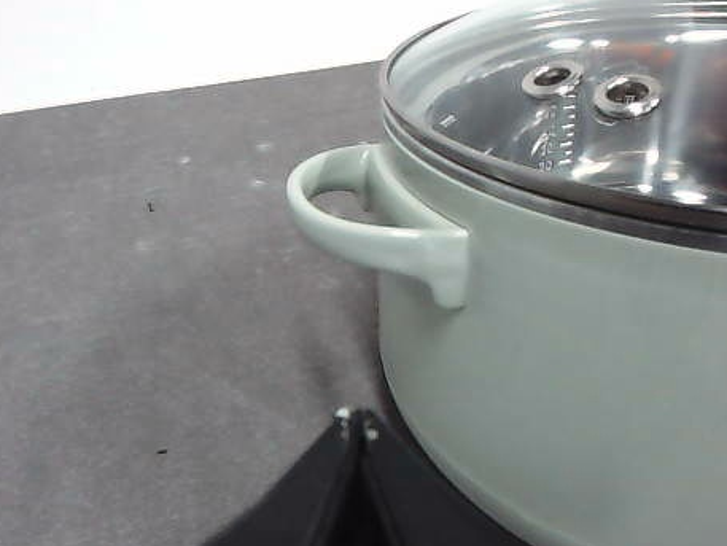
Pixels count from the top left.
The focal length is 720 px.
Question: If I drew a straight line from the pot @ (616, 368) to the point at (104, 522), how long would it be, in cm? Roughly is fine. Say it as you would aloud.
Answer: twenty centimetres

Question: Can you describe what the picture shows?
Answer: A light green pot with a looped side handle and a see-through, metal-rimmed lid stands on a grey surface, with dark gripper tips at the bottom of the view.

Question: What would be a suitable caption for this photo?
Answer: A pale green cooking pot with a clear lid sits in front of a gripper.

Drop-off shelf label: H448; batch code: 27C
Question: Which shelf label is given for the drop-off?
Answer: The drop-off shelf label is H448.

Question: Tell me the distance from the viewpoint to the point at (104, 522). Report lengths in cm. Roughly is fine. Say it as you would aloud.
Answer: twenty-eight centimetres

Question: What distance separates the pot @ (616, 368) from the camera, in cm? Roughly is fine. Say it as you would aloud.
Answer: eighteen centimetres

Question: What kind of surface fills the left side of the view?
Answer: It is a flat, mottled grey surface with a few small dark specks.

